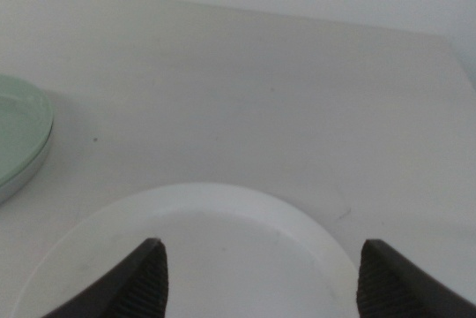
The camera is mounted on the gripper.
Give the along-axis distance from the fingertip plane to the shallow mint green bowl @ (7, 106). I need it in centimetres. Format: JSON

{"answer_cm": 25.2}

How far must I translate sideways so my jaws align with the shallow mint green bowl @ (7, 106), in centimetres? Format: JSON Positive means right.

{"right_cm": -22.1}

